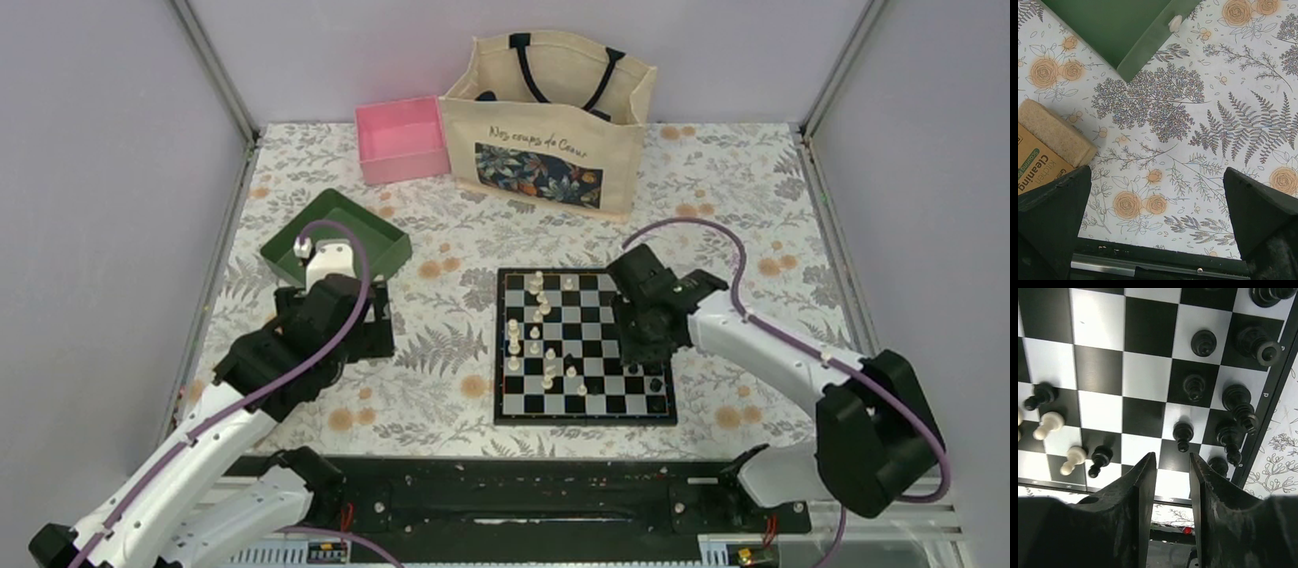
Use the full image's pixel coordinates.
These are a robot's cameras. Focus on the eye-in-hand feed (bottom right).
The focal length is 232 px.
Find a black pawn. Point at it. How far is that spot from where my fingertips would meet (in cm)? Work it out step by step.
Where the fingertips would meet: pixel (1170, 459), depth ≈ 14.9 cm
Black pawn: pixel (1183, 435), depth ≈ 16.8 cm
Ahead = object depth - fingertip depth = 16.8 - 14.9 = 1.9 cm
Right of the fingertips ≈ 0.9 cm
Down from the fingertips ≈ -1.5 cm
Total distance = sqrt(ahead^2 + right^2 + down^2) = sqrt(1.9^2 + 0.9^2 + (-1.5)^2) = 2.6 cm
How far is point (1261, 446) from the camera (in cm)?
20.2
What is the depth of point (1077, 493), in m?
0.219
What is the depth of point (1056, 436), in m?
0.185
